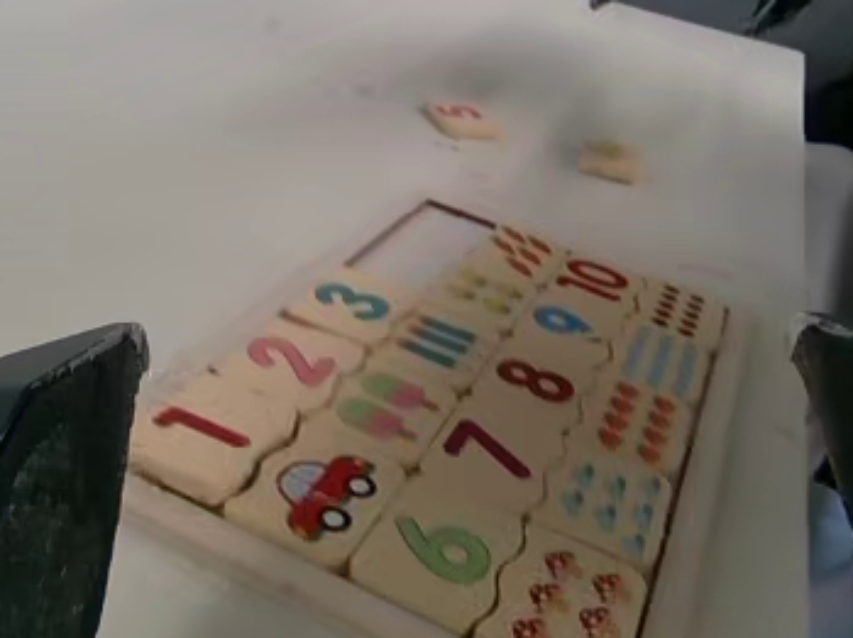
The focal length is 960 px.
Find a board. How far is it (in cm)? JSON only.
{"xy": [455, 446], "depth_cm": 22.5}
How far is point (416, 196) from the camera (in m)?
0.361
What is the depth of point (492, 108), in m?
0.478
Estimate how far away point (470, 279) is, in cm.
30.3
